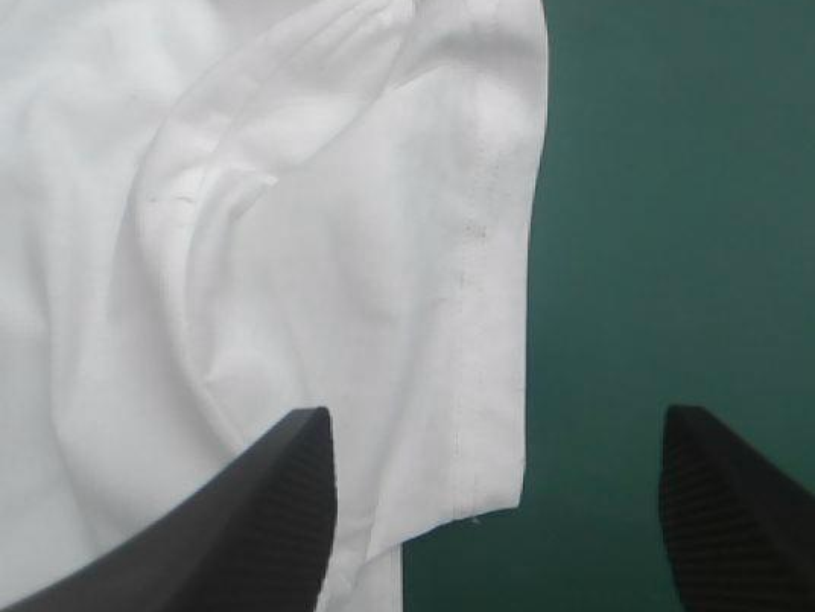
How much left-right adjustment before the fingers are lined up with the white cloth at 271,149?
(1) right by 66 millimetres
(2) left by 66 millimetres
(2) left by 66 millimetres
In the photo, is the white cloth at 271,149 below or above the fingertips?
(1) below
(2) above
(2) above
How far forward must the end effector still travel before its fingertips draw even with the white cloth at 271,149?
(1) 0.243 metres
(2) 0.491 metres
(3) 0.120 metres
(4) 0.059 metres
(3) 0.120 metres
